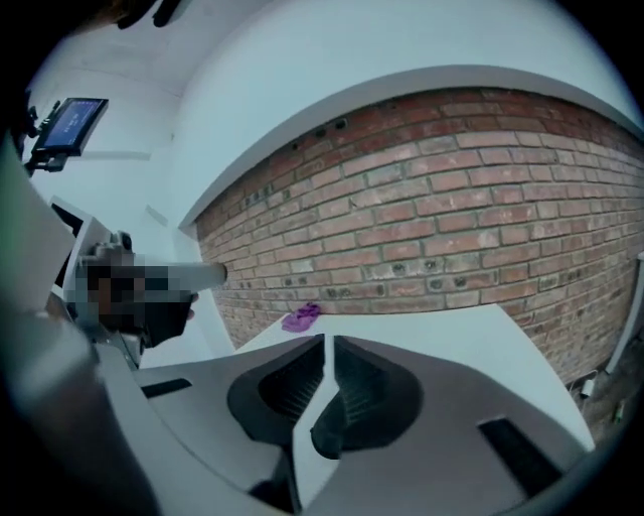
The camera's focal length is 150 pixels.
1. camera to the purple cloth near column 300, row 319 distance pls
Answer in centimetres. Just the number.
52.5
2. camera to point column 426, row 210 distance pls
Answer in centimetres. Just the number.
37.1
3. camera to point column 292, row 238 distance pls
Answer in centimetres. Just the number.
58.2
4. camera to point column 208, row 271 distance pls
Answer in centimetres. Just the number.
12.7
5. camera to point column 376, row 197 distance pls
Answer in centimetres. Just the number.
42.3
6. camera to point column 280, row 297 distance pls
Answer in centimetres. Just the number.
68.1
